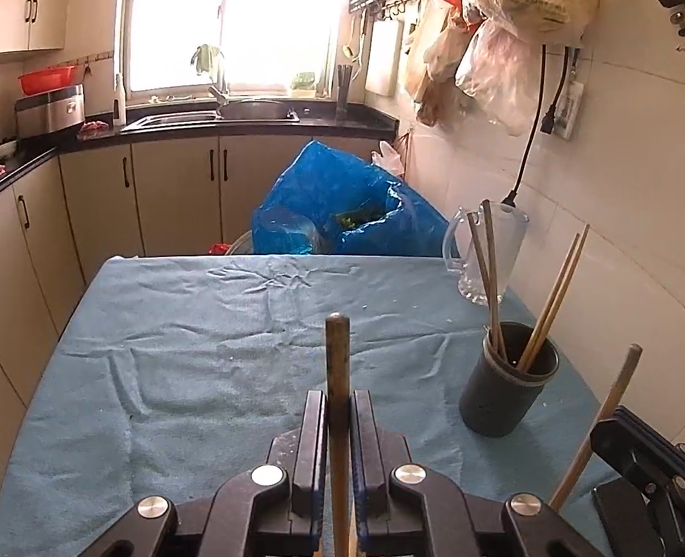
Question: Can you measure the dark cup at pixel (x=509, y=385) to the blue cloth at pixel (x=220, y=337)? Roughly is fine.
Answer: ~33 centimeters

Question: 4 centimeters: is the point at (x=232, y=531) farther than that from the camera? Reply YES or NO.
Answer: YES

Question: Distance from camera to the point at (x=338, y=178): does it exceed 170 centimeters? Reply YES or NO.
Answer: NO

